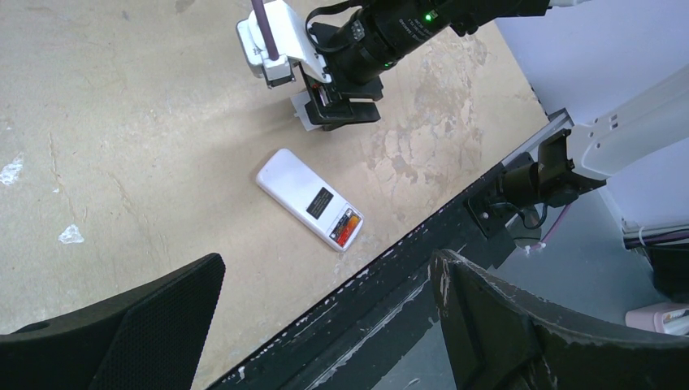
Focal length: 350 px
### Approach-axis distance from fingertips to the white remote control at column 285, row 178, please.
A. 13.5 in
B. 42.2 in
C. 23.8 in
D. 7.6 in
D

### what sideways move puts the gripper in line with the white remote control?
A. 2.5 in right
B. 2.5 in left
B

